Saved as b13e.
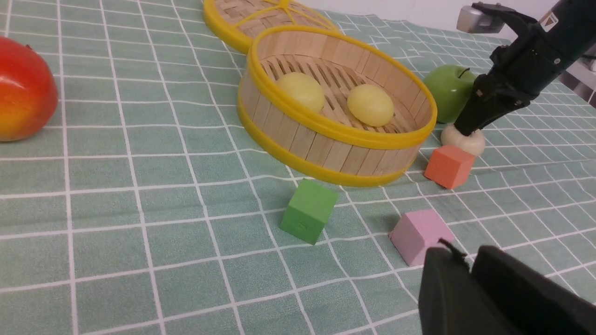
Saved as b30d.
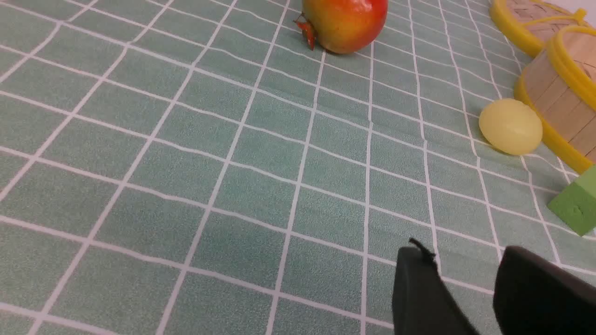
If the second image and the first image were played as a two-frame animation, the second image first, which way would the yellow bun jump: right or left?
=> left
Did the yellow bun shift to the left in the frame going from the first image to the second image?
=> no
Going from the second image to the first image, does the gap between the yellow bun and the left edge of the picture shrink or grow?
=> shrink
